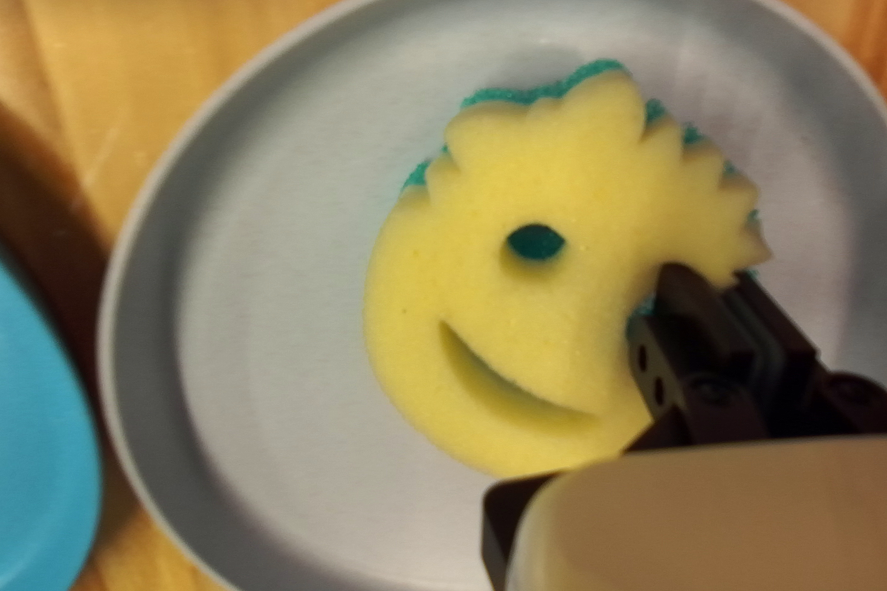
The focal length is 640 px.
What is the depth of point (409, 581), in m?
0.264
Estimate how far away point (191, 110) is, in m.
0.165
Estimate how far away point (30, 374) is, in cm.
19.2
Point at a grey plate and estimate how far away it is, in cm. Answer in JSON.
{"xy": [307, 497], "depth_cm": 23.4}
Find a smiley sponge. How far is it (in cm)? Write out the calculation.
Position in the image: (573, 193)
Edges: (429, 438), (664, 112)
Span in pixels = sqrt((664 - 429)^2 + (438 - 112)^2) = 402 px
True span: about 9.5 cm
Depth = focal length * true span / span in pixels = 640 * 9.5 / 402 = 15.1 cm
